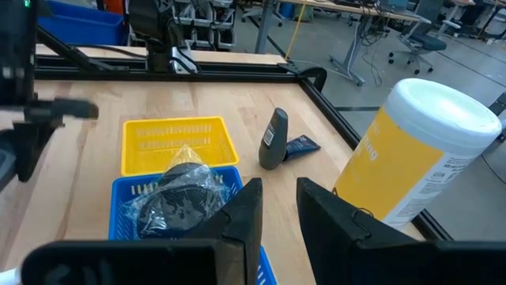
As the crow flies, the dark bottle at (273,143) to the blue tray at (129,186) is 0.210 meters.
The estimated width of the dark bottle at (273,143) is 0.038 meters.
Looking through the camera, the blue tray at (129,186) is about 0.305 meters away.
